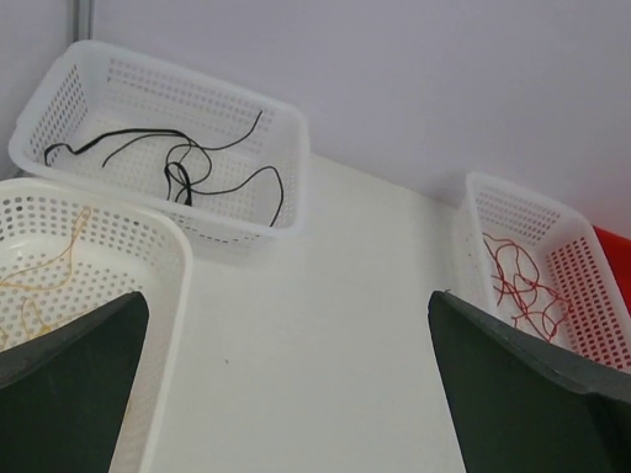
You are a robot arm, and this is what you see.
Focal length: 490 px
Operator: Report the depth value at the point at x=589, y=343.
Robot: roughly 78.1 cm
Operator: Identify whichever of the point at x=594, y=100 and the point at x=120, y=245 lies farther from the camera.
Robot: the point at x=594, y=100
Operator: which is nearer, the point at x=258, y=386 or the point at x=444, y=58
Robot: the point at x=258, y=386
Operator: Order the point at x=619, y=175 and the point at x=394, y=345 by distance to the camera: which is closest?
Robot: the point at x=394, y=345
Operator: How far is it from the point at x=258, y=386 over to the point at x=594, y=100?
Robot: roughly 64.9 cm
